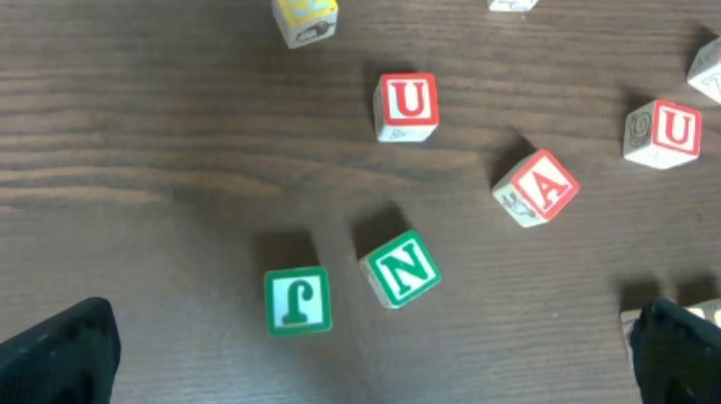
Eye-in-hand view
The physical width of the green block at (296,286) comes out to 0.03 m.
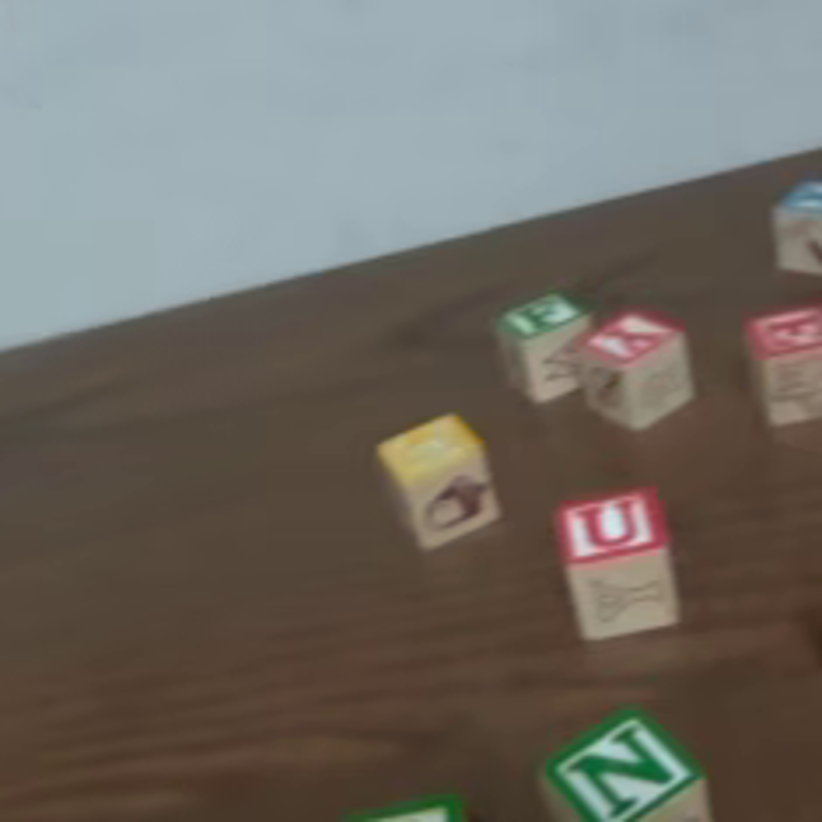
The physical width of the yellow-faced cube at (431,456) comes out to 0.03 m.
